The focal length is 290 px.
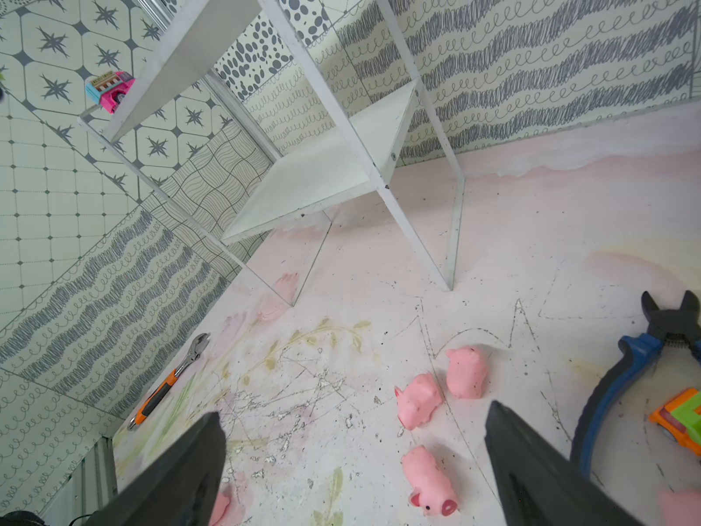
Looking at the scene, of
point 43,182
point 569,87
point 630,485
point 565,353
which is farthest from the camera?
point 43,182

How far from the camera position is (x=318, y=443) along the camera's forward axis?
325 mm

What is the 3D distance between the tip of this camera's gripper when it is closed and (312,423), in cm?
28.3

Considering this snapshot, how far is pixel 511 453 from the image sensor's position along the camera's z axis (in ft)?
0.273

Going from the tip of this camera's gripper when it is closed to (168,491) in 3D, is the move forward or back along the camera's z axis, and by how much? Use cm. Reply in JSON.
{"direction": "back", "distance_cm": 2.7}

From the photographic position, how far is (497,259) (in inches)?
13.27

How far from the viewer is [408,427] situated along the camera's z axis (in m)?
0.260

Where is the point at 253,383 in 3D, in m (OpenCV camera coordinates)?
(-0.148, 0.171, 0.454)

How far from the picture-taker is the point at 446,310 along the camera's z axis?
335 mm

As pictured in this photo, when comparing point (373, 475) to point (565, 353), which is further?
point (373, 475)

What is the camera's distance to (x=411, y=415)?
257mm

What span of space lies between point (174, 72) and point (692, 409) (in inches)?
18.00

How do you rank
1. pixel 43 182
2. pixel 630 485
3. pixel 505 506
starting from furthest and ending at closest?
pixel 43 182 > pixel 630 485 > pixel 505 506

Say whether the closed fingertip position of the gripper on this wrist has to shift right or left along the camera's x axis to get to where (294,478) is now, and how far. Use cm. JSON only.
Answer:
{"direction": "left", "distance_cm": 6.0}

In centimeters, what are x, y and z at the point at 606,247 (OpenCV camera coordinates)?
(24.2, -1.4, 27.5)

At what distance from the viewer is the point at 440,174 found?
0.510 metres

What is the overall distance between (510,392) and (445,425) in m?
0.061

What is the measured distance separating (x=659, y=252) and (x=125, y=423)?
0.866 m

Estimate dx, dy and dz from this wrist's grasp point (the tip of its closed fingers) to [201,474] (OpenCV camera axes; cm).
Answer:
(-4.3, 0.6, -1.2)

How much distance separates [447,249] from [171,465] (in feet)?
1.212

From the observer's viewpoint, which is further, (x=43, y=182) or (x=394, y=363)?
(x=43, y=182)

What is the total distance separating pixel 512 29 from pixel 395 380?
434 millimetres

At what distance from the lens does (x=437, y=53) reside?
43.9 centimetres

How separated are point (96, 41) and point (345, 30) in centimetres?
52.6

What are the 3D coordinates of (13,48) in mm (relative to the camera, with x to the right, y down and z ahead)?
(-601, -355, 520)

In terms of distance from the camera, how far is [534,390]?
0.239 metres

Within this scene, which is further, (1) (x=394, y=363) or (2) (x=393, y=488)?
(1) (x=394, y=363)
